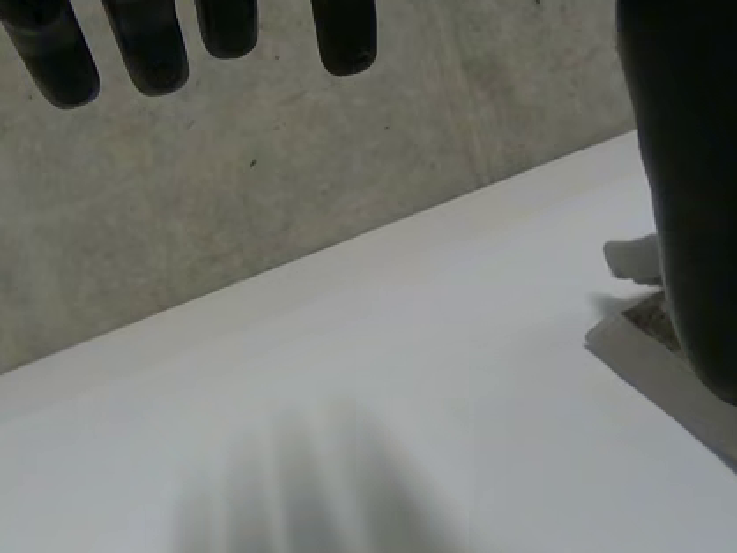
The spot at pixel (147, 321) appears at a camera distance of 63.9 centimetres.
The spot at pixel (478, 171) has a depth from the camera of 68.5 centimetres.
In this image, the depth of the spot at pixel (136, 215) is roughly 62.9 centimetres.
The estimated depth of the spot at pixel (416, 18) from the camera is 63.9 centimetres.
